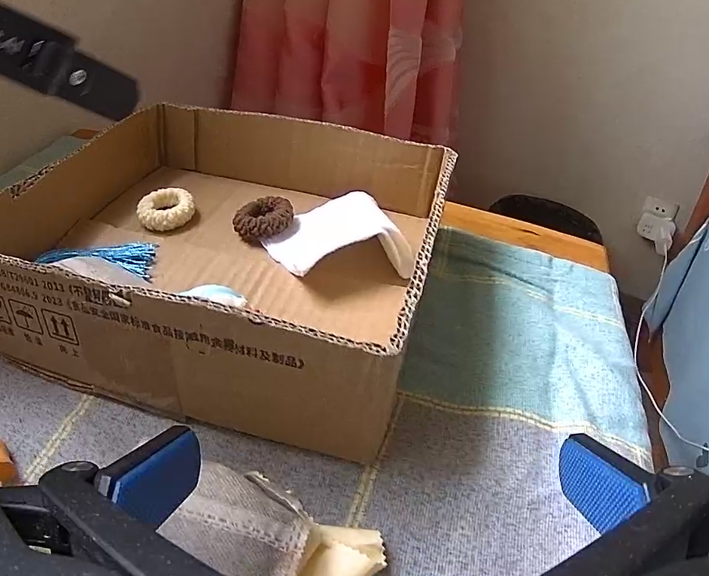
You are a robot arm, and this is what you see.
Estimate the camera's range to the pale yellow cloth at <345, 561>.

214 millimeters

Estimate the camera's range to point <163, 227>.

384 millimeters

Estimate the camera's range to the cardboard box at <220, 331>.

229 millimeters

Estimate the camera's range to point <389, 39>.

813 millimeters

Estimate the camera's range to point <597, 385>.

330 millimeters

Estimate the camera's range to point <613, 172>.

1186 millimeters

